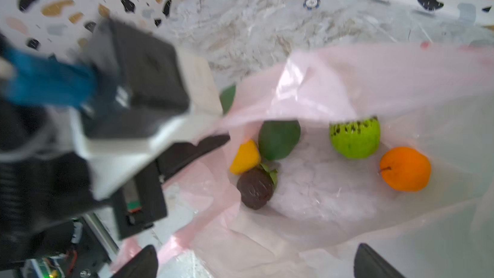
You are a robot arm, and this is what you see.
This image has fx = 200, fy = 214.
- From the viewpoint of someone looking back toward the camera, is the brown fruit at (255, 188) right of the green fruit at (355, 137)?
- yes
- If I slice the image with a vertical cut through the gripper, which piece, right or left, would contain the green fruit at (355, 137)?
- right
